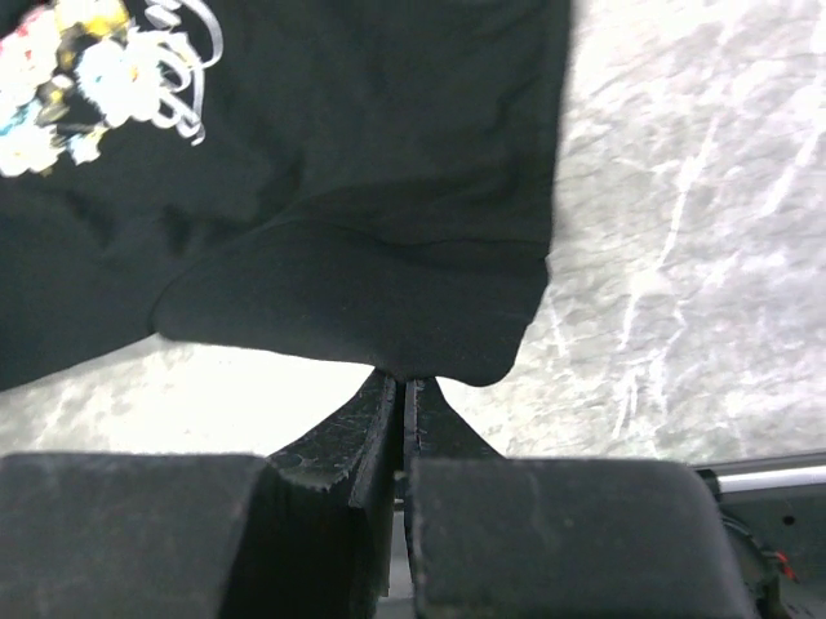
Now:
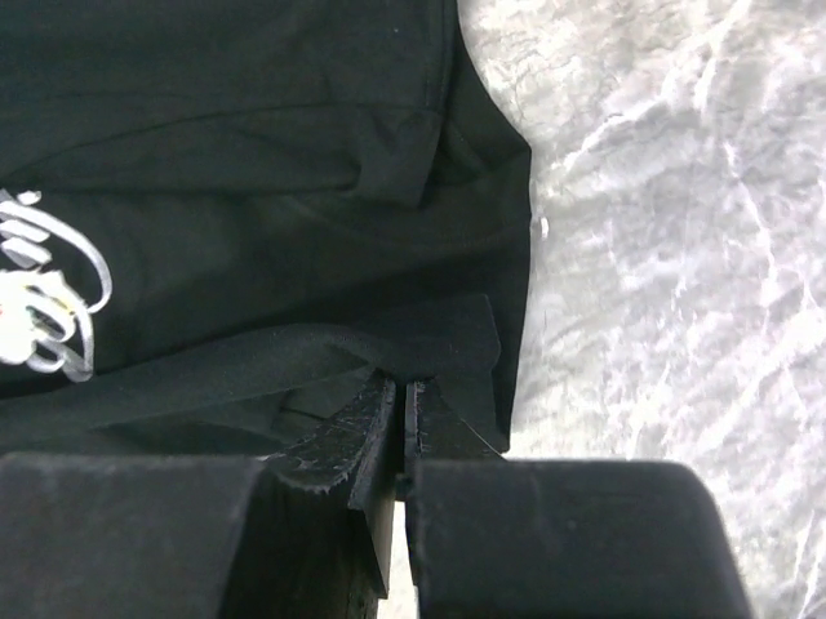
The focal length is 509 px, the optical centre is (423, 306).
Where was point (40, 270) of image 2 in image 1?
[171, 31]
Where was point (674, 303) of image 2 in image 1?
[721, 48]
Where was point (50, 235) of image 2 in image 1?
[182, 5]
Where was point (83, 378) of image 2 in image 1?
[191, 132]
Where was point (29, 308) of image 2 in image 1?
[159, 64]
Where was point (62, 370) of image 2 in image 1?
[176, 127]
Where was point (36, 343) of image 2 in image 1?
[161, 101]
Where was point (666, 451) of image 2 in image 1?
[717, 215]
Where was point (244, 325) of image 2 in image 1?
[322, 78]
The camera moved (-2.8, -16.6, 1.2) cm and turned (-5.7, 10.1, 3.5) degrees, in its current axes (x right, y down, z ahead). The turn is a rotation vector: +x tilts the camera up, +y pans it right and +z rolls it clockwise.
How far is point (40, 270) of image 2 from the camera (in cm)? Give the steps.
Same point in image 1: (171, 31)
Lens distortion: small
With the camera's turn undone = (171, 31) rotated by (5.7, -10.1, -3.5) degrees = (2, -56)
Disparity in y = -56 - 270 = -326 px
Pixels from centre = -56 - 306 = -362 px
Depth = (focal length · move down - pixels from centre · move ahead) / disparity = (509 · (-16.6) - (-362) · 1.2) / (-326) = (-8449.4 - (-434.4)) / (-326) = -8015 / (-326) = 24.6 cm
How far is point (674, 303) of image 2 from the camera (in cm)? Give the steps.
Same point in image 1: (721, 48)
Lens distortion: small
With the camera's turn undone = (721, 48) rotated by (5.7, -10.1, -3.5) degrees = (607, -10)
Disparity in y = -10 - 303 = -313 px
Pixels from centre = -10 - 306 = -316 px
Depth = (focal length · move down - pixels from centre · move ahead) / disparity = (509 · (-16.6) - (-316) · 1.2) / (-313) = (-8449.4 - (-379.2)) / (-313) = -8070.2 / (-313) = 25.8 cm
